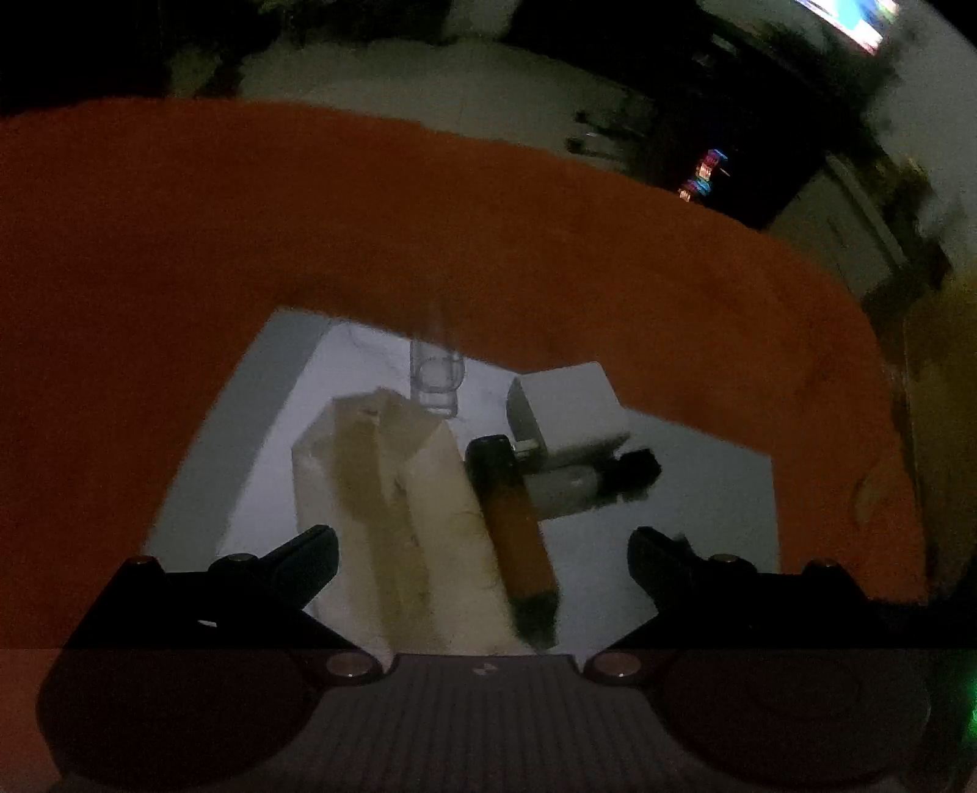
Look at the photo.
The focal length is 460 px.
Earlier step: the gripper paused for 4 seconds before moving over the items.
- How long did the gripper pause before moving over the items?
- The gripper paused for 4 seconds.
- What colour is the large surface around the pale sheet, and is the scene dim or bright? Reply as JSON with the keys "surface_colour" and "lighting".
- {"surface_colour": "orange", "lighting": "dim"}
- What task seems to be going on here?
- The gripper seems to be positioned to pick up or move one of the items grouped in front of it, though it isn't holding anything yet.
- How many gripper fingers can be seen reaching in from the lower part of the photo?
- Two gripper fingers can be seen.
